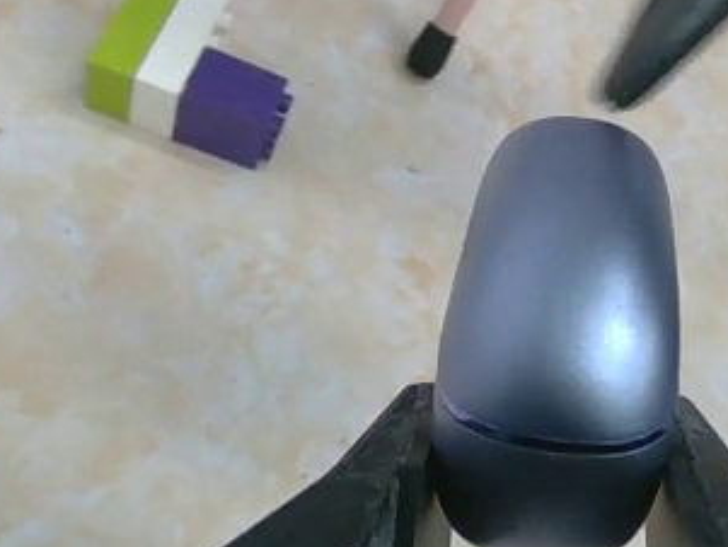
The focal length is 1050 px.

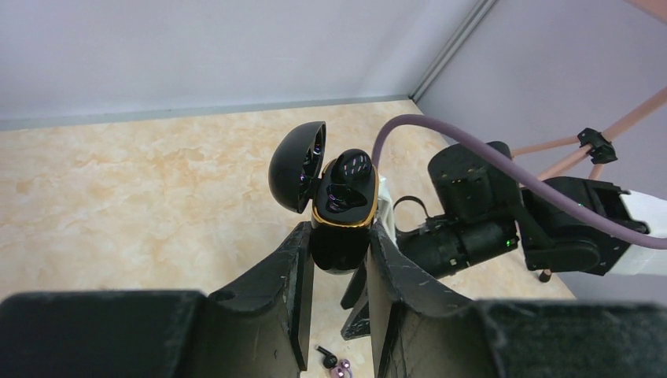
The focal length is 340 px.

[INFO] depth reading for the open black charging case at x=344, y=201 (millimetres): 121
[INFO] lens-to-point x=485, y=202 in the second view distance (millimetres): 298
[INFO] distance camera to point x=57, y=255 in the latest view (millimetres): 371
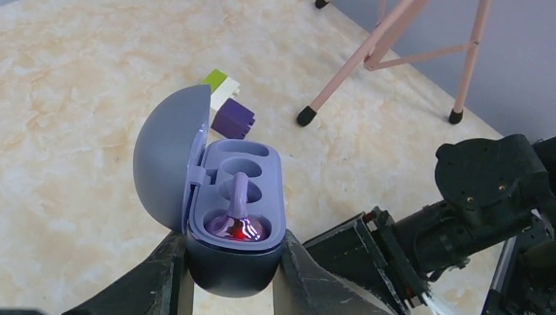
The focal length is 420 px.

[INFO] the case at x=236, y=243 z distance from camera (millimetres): 105
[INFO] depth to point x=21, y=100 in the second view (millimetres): 438
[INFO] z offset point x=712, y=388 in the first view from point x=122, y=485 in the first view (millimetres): 88
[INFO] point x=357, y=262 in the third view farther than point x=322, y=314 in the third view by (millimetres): 329
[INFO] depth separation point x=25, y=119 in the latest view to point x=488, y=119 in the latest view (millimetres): 431
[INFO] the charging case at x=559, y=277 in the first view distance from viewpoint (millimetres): 110
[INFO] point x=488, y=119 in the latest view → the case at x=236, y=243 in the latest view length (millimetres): 868
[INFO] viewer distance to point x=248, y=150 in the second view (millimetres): 583
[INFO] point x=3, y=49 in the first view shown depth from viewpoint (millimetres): 490
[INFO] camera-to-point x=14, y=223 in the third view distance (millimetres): 364
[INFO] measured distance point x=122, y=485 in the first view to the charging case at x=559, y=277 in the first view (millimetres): 321
